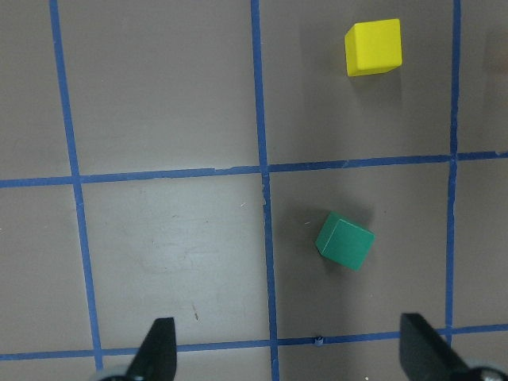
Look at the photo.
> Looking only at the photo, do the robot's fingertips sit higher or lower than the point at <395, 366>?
higher
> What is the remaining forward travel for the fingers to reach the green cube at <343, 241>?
27 centimeters
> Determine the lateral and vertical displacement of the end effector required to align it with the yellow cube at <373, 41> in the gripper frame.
right 12 centimeters and up 20 centimeters
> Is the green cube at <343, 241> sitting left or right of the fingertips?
right
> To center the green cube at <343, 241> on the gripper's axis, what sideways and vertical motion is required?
right 9 centimeters and down 3 centimeters
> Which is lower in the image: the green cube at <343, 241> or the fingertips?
the fingertips
